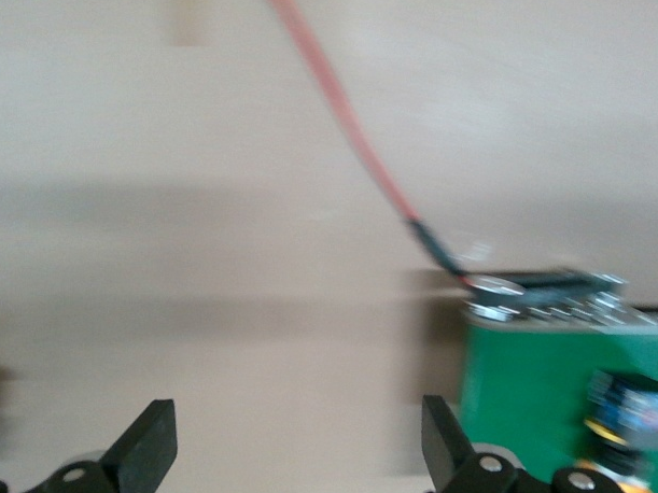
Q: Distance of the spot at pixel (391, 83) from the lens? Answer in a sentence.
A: The depth of the spot at pixel (391, 83) is 28.5cm.
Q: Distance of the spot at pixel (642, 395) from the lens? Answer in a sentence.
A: The depth of the spot at pixel (642, 395) is 27.6cm.
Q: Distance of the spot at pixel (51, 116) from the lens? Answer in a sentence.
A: The depth of the spot at pixel (51, 116) is 26.9cm.
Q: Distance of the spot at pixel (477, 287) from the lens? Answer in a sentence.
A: The depth of the spot at pixel (477, 287) is 26.2cm.
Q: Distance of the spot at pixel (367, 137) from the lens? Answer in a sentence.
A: The depth of the spot at pixel (367, 137) is 29.2cm.
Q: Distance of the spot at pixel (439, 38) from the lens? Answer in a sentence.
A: The depth of the spot at pixel (439, 38) is 28.1cm.
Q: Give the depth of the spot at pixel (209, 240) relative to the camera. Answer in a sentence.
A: Relative to the camera, the spot at pixel (209, 240) sits at a depth of 29.9cm.
